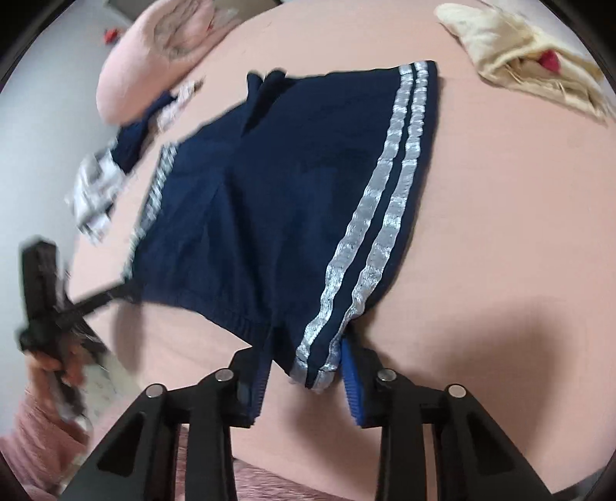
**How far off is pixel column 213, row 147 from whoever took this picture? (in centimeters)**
24.1 centimeters.

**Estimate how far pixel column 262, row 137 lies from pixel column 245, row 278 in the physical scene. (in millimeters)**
140 millimeters.

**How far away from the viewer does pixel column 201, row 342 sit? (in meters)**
0.175 meters.

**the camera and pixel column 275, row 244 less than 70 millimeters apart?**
No.

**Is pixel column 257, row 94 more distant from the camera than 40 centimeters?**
No.

